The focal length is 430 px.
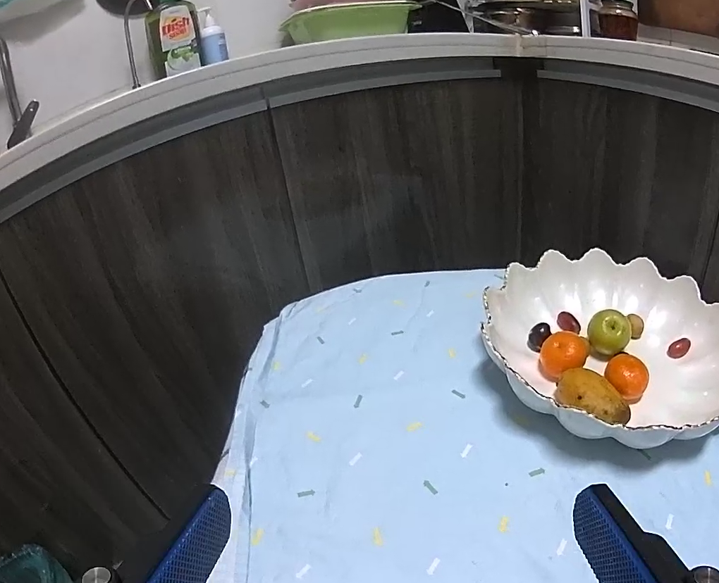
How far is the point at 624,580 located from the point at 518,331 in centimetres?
39.6

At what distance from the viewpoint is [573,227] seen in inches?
27.49

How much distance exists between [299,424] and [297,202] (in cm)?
32.1

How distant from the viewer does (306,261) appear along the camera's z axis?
25.11 inches

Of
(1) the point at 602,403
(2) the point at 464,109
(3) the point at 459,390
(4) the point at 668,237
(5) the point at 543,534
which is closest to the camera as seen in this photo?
(5) the point at 543,534

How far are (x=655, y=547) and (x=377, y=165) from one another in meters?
0.616

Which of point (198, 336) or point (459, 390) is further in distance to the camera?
point (198, 336)

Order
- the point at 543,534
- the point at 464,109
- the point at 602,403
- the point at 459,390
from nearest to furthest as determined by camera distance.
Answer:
the point at 543,534
the point at 602,403
the point at 459,390
the point at 464,109

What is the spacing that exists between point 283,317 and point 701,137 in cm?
61.8

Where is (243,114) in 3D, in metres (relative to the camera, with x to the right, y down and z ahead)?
(-0.149, -0.229, 0.507)

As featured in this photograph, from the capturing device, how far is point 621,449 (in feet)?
1.015

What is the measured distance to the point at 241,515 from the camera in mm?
314

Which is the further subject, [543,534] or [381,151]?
[381,151]

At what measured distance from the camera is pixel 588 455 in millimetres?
313

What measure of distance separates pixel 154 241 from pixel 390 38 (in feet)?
1.353

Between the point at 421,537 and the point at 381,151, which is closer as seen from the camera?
the point at 421,537

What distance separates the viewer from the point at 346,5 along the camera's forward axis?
2.443 ft

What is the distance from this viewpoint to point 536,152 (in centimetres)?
71.4

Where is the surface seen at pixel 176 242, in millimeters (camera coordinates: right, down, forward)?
(-240, -71, 533)

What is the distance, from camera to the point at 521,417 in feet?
1.205

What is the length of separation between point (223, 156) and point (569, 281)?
1.491 ft

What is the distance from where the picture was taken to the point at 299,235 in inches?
24.23

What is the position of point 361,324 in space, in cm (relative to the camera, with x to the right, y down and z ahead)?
(0.2, 4.0, 53.0)
